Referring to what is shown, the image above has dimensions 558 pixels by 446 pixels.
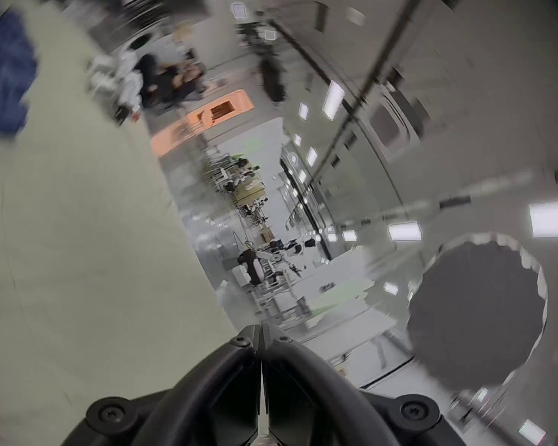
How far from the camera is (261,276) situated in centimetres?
390.1

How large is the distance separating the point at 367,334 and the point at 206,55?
27.583 feet

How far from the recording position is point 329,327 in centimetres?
319.9

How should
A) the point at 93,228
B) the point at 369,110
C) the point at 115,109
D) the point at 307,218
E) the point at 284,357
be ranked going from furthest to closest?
the point at 307,218, the point at 369,110, the point at 115,109, the point at 93,228, the point at 284,357

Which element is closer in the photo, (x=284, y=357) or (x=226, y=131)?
(x=284, y=357)

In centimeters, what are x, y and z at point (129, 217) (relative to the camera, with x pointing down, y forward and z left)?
(-2.2, 50.5, 42.1)

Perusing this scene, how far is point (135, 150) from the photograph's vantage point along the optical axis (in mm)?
701

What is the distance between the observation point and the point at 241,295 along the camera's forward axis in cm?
310.6

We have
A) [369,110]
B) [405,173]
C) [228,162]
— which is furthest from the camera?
[228,162]

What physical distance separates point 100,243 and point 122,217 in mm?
140

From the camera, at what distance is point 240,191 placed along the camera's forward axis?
6.908m

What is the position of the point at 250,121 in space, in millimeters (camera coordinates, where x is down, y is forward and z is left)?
(-3460, 6697, 928)

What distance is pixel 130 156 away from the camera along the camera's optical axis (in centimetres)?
63.6

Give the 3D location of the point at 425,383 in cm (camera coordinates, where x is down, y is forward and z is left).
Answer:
(479.3, 421.7, -461.1)

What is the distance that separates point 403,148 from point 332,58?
330.4cm

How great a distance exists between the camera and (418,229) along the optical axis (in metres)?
3.556

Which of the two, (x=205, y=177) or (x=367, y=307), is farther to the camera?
(x=205, y=177)

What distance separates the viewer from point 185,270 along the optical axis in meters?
0.719

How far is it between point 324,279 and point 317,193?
3.657 meters

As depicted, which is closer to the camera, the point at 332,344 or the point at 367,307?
the point at 332,344

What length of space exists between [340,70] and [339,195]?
15.233ft

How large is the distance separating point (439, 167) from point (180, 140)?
551.7 centimetres

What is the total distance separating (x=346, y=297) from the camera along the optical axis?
11.978 feet
